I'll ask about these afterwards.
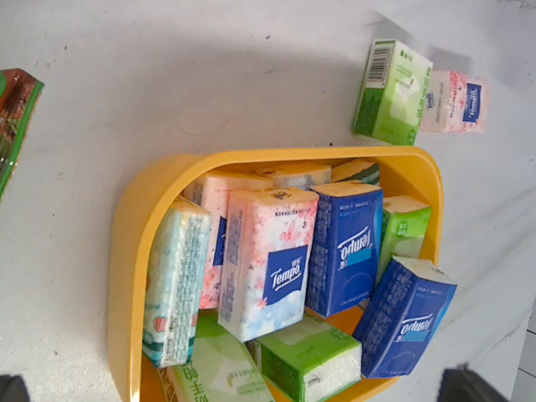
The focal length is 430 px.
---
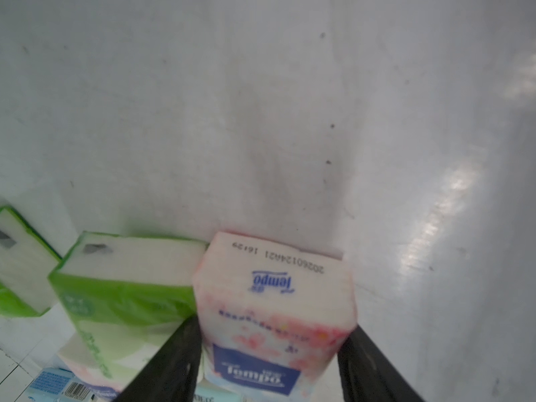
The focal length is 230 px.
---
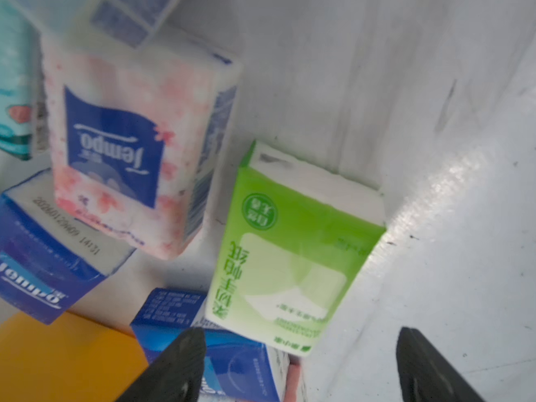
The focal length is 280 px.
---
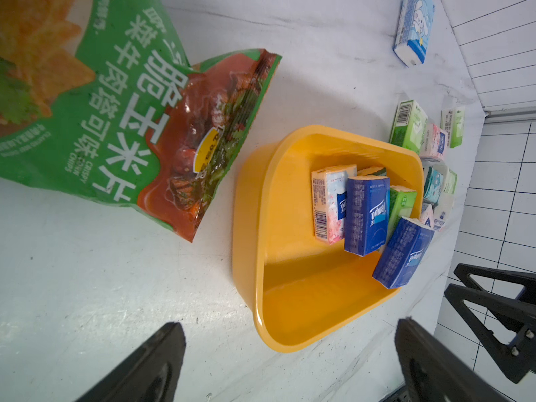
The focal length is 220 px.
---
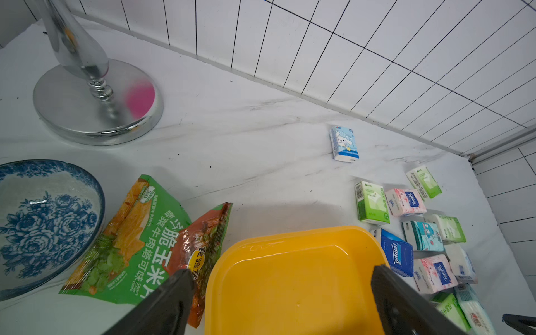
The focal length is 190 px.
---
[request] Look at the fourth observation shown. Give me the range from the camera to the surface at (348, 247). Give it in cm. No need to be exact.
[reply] 23 cm.
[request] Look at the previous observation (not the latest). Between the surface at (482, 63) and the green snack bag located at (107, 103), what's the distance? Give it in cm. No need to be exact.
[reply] 70 cm.
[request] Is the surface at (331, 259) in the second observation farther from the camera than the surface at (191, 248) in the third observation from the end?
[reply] No.
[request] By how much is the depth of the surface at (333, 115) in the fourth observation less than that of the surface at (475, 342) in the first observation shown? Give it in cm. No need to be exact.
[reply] 35 cm.
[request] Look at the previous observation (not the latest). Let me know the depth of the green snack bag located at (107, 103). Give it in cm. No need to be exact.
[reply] 10 cm.
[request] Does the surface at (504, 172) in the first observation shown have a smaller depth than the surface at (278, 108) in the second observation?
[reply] No.
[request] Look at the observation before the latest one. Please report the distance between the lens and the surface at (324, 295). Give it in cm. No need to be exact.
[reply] 24 cm.
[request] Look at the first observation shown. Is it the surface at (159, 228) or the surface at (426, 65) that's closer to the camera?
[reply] The surface at (159, 228).
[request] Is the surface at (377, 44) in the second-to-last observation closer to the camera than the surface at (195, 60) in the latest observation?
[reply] Yes.
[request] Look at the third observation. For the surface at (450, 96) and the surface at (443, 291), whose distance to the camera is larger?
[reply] The surface at (443, 291).
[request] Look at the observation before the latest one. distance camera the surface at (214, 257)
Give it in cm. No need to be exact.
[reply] 20 cm.
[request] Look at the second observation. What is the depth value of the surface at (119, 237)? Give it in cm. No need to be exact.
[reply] 9 cm.
